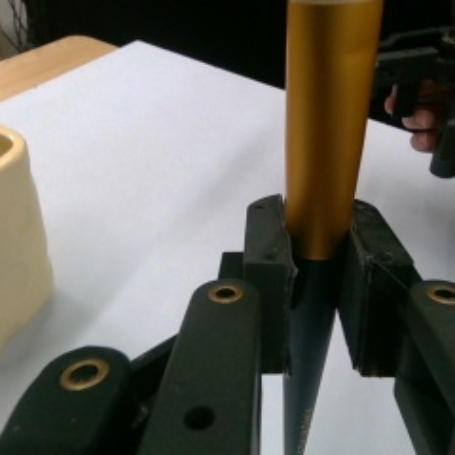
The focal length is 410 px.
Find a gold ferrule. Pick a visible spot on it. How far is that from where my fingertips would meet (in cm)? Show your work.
Where the fingertips would meet: pixel (303, 234), depth: about 11.2 cm
Gold ferrule: pixel (332, 25), depth: about 6.6 cm
Ahead = object depth - fingertip depth = 6.6 - 11.2 = -4.6 cm
Right of the fingertips: about 0.1 cm
Down from the fingertips: about -3.5 cm
Total distance = sqrt(ahead^2 + right^2 + down^2) = sqrt((-4.6)^2 + 0.1^2 + (-3.5)^2) = 5.8 cm
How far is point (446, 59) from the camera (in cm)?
28.0
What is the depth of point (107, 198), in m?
0.34
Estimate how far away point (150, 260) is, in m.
0.30
